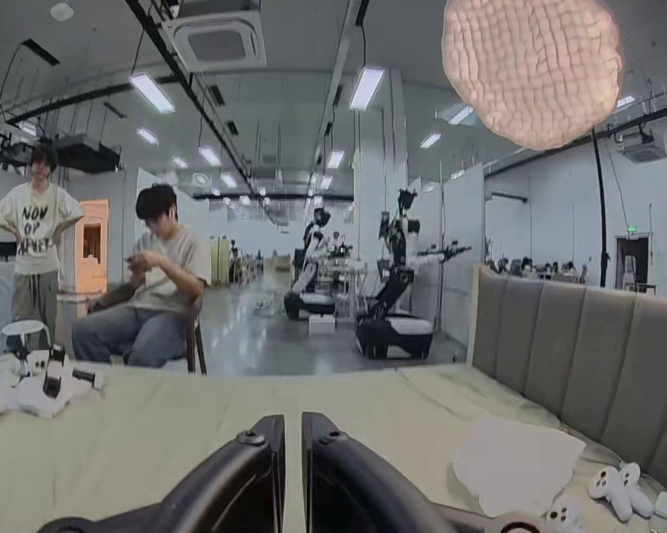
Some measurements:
Which one's nearer, the point at <374, 80> or the point at <151, 142>?
=> The point at <374, 80>
farther from camera: the point at <57, 104> than the point at <92, 120>?
=> No
Which sits in front relative to the camera, the point at <307, 257> or the point at <125, 133>?
=> The point at <307, 257>
Find the real distance, not the image one, between the point at <125, 133> and the point at <57, 104>. [metres]
=> Approximately 2.58 metres
How far would I have to move to get from the point at <374, 80> to the point at <92, 120> in a straight line, in metres?
=> Approximately 6.40 metres
What's the camera's distance to the point at <300, 77>, in metres?
=> Approximately 5.81 metres
Estimate the real-world distance between the point at <300, 77> and the point at <307, 257>. [metres]
=> Approximately 4.29 metres
